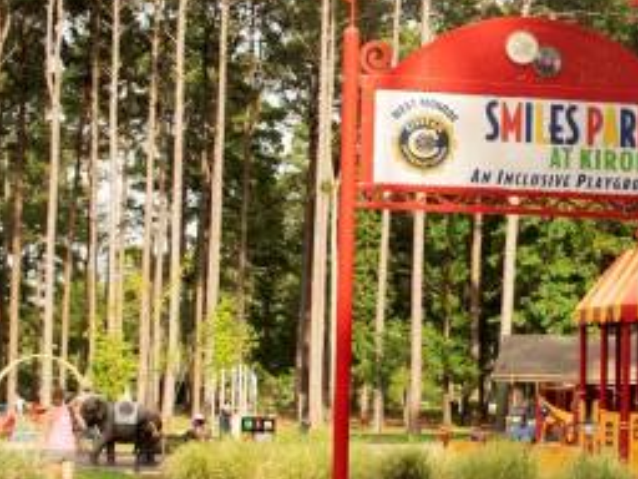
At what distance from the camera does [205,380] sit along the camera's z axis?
4849 centimetres

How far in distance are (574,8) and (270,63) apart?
13.0 metres

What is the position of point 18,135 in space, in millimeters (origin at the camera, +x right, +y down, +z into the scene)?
(-11448, -3942, 55301)

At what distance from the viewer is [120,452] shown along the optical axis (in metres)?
31.4

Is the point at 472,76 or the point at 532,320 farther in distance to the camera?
the point at 532,320

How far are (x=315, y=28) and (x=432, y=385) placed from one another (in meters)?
16.1

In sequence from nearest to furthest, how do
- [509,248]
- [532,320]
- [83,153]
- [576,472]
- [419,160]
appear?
[419,160] → [576,472] → [509,248] → [532,320] → [83,153]

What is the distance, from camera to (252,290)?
6526cm

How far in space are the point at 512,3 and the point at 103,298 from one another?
80.5 ft

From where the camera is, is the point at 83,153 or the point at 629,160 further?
the point at 83,153

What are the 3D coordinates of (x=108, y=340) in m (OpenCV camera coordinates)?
(-5.00, 2.40, 34.40)

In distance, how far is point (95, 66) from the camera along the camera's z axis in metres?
50.8

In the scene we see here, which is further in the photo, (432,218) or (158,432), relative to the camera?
(432,218)

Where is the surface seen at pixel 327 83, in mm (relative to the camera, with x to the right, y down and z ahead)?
(248, -4407, 40985)

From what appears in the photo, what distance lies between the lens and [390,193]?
11.6 meters

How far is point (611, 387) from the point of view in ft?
108

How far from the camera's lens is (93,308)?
49.1 m

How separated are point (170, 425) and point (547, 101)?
3485 centimetres

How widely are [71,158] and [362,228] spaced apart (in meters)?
15.0

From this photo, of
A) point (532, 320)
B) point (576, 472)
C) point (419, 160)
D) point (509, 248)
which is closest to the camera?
point (419, 160)

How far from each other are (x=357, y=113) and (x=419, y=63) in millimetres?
647

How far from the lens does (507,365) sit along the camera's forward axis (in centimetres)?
3911

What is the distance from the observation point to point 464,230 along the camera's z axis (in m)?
58.4
